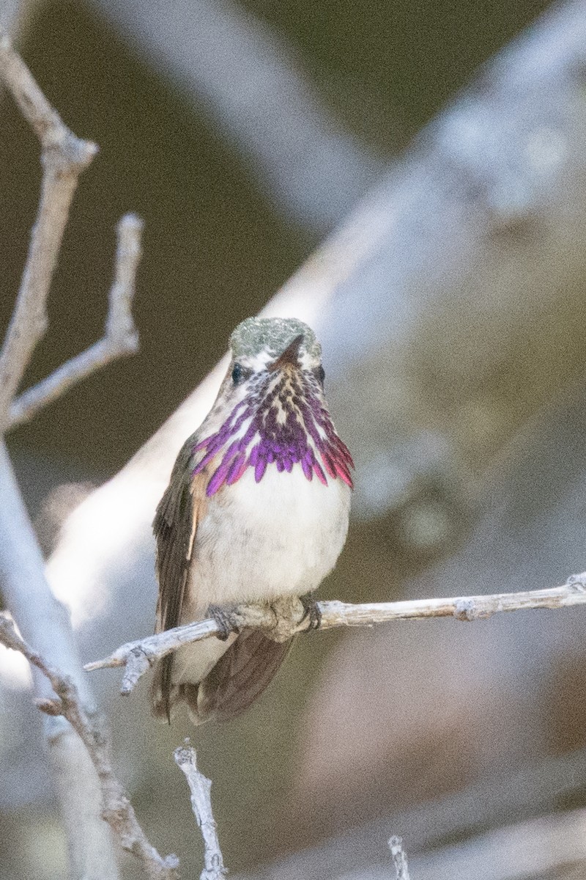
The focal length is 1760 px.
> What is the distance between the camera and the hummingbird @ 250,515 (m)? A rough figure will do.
0.28m
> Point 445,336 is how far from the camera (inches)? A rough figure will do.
15in
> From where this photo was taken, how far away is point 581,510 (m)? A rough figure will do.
0.40m
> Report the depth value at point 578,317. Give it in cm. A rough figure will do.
39cm
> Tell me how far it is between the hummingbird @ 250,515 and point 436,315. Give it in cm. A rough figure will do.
11cm
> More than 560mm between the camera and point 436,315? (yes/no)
No
